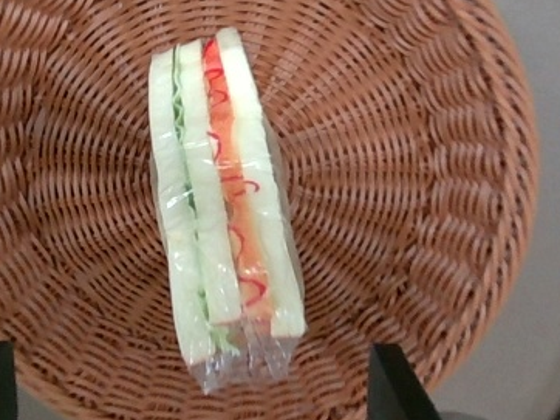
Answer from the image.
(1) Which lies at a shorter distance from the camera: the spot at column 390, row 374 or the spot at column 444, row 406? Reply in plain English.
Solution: Looks like the spot at column 390, row 374.
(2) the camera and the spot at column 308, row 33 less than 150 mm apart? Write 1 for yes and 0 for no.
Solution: 0
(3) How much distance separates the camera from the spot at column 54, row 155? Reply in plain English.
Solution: It's about 316 mm away.
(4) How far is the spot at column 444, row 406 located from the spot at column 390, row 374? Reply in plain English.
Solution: 271 mm
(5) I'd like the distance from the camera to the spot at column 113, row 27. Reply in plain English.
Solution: Roughly 300 mm from the viewpoint.
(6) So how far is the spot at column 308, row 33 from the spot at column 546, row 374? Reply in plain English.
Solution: They're about 248 mm apart.
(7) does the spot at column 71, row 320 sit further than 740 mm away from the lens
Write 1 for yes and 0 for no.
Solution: 0
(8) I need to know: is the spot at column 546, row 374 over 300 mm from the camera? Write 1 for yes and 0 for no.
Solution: 1
